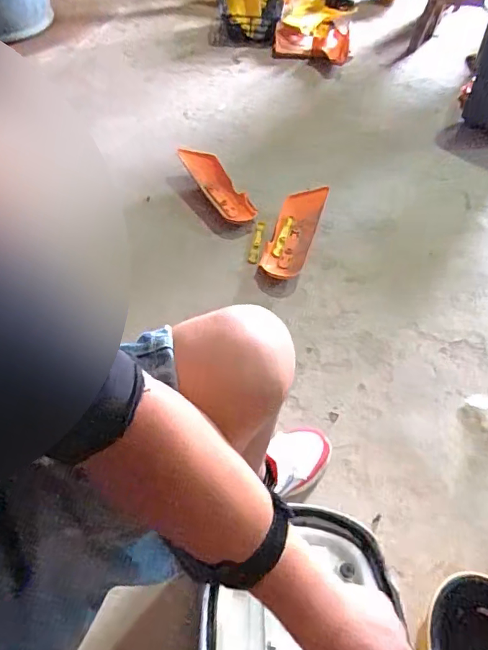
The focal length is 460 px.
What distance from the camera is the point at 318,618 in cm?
37.8

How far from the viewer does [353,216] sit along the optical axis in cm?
132.4

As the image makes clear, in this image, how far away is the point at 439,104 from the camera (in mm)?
1621

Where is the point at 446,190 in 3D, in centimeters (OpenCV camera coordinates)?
(61.4, -41.4, 144.0)

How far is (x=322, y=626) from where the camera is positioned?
0.38m

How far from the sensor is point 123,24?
1.86 metres

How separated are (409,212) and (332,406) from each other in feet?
2.42

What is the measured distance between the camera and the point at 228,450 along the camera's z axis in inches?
14.15

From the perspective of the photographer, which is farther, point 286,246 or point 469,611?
point 286,246

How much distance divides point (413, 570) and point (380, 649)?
45.5 cm

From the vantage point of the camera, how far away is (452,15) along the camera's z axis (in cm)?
193.0

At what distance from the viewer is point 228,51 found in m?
1.74

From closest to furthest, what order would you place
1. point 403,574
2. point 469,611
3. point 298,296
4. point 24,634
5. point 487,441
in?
point 24,634 < point 469,611 < point 403,574 < point 487,441 < point 298,296

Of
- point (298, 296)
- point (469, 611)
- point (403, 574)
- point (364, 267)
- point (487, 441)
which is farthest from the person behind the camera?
point (364, 267)

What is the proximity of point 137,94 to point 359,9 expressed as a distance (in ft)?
3.93

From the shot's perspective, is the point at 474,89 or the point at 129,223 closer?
the point at 129,223

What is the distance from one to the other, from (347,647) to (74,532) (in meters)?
0.23

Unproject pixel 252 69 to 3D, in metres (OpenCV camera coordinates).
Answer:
(0.028, -0.938, 1.652)

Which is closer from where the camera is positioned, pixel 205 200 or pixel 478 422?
pixel 478 422

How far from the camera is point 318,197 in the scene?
121.5 centimetres

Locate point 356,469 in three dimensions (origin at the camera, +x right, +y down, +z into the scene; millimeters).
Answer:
(205, 263, 884)

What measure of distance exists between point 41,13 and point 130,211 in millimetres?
1239

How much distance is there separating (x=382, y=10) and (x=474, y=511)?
7.048 feet
